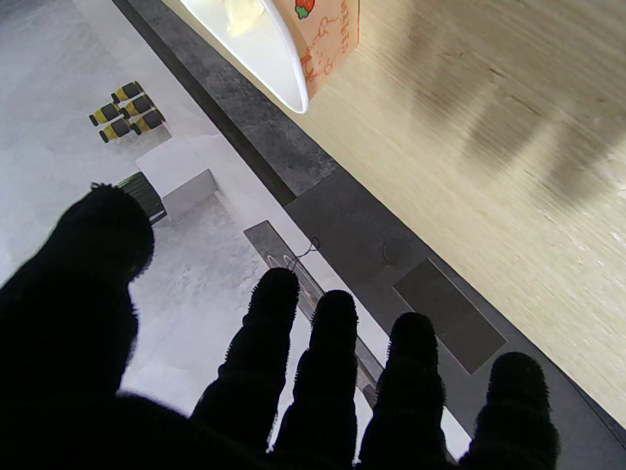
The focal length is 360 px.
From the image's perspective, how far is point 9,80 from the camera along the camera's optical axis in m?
0.571

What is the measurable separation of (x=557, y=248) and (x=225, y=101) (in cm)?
47.6

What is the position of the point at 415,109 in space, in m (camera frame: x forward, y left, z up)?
(0.228, -0.062, 0.077)

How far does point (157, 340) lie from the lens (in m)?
0.413

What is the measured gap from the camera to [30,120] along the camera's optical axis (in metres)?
0.538

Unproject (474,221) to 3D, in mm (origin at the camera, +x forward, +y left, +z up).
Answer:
(279, -119, 10)

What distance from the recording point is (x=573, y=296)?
0.796ft

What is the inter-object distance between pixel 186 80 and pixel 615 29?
56.7 centimetres

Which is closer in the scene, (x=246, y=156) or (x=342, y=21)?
(x=342, y=21)

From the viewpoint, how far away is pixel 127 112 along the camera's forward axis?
0.535 metres

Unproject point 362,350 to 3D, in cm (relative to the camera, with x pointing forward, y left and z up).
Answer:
(40.4, -5.4, -12.9)

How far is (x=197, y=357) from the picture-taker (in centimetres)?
40.7

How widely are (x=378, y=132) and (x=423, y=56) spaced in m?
0.111

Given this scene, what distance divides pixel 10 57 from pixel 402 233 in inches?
29.28

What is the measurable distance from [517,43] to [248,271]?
0.360 metres

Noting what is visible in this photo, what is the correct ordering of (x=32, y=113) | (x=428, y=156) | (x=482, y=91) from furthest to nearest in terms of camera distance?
(x=32, y=113), (x=428, y=156), (x=482, y=91)

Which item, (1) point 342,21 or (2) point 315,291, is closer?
(1) point 342,21

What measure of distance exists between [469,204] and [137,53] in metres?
0.594

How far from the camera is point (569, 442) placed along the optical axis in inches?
14.90

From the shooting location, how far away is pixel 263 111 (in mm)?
532

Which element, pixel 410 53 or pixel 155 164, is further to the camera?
pixel 155 164

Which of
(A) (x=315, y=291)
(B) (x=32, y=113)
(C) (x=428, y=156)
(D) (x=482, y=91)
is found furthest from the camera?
(B) (x=32, y=113)

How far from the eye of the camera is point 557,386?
38.0 centimetres
